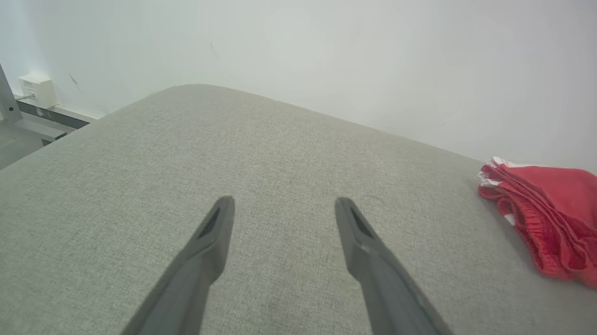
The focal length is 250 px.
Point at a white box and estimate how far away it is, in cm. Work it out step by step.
Location: (37, 89)
Edges: (33, 73), (43, 107)
Size in the image = √((43 − 33)² + (107 − 73)²) = 35 px
Physical size ≈ 10.5 cm
Distance from the camera = focal length × physical size / size in the image = 250 × 10.5 / 35 = 75.0 cm
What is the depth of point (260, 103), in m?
0.433
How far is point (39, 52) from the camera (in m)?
0.717
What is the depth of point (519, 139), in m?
0.561
